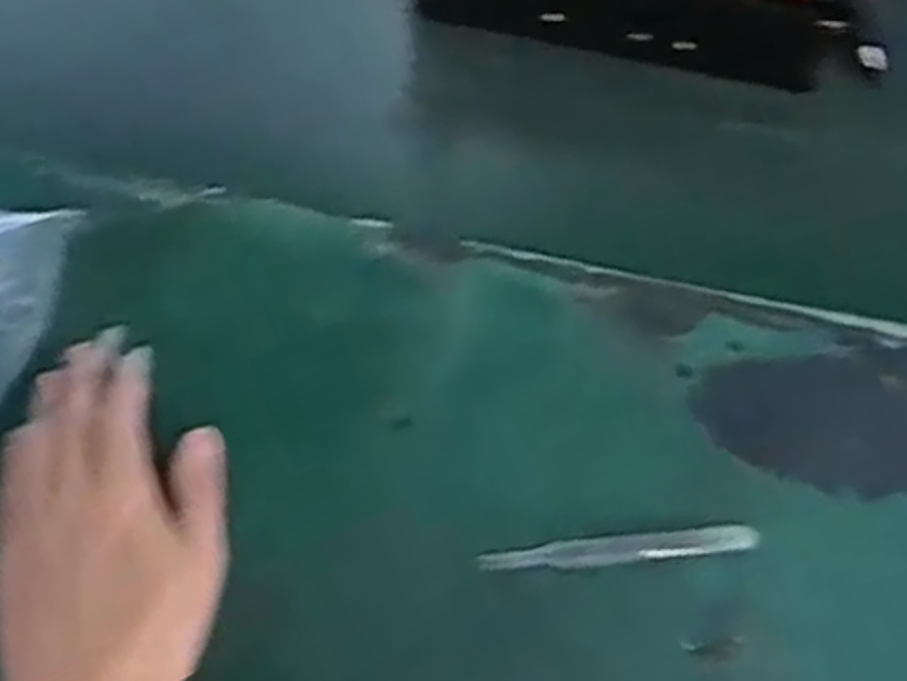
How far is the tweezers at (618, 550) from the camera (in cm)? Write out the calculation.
Edge pixels: (476, 565), (759, 535)
Actual span across the line of sight ≈ 12.6 cm
Span in the image = √((759 − 476)² + (565 − 535)²) = 285 px
Focal length ≈ 1190 px
Depth = focal length × actual span ÷ span in the image = 1190 × 12.6 ÷ 285 = 52.6 cm
